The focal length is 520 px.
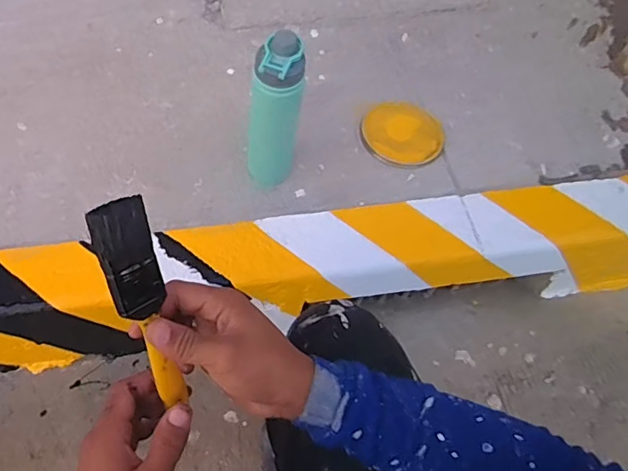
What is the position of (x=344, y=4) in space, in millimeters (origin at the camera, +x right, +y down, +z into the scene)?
(62, -500, 1163)

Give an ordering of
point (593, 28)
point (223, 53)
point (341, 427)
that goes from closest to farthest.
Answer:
point (341, 427) < point (223, 53) < point (593, 28)

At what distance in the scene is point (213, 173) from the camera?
0.90 meters

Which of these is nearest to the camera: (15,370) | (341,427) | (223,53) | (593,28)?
(341,427)

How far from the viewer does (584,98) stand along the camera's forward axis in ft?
3.66

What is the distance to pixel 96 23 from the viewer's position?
1.07m

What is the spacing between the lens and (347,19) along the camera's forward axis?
1.14m

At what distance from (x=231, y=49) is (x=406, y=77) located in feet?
1.19

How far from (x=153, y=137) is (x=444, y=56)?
0.63 meters

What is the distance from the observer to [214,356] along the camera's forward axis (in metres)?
0.36

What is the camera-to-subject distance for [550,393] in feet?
3.25

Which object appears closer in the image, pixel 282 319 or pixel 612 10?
pixel 282 319

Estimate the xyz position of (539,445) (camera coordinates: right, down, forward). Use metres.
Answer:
(0.175, 0.164, 0.418)

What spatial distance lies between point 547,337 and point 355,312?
27.54 inches

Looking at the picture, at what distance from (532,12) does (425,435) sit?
1126 millimetres

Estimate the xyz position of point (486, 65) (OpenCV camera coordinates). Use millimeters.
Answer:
(348, -349, 1126)

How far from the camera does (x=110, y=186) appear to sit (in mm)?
846

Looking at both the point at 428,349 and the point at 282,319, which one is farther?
the point at 428,349

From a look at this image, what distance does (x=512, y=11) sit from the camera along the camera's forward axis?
1.21 m

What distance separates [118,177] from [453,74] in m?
0.70

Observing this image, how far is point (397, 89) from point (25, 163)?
72.0 centimetres

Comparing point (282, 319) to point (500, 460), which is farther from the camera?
point (282, 319)

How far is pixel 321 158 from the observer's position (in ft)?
3.07
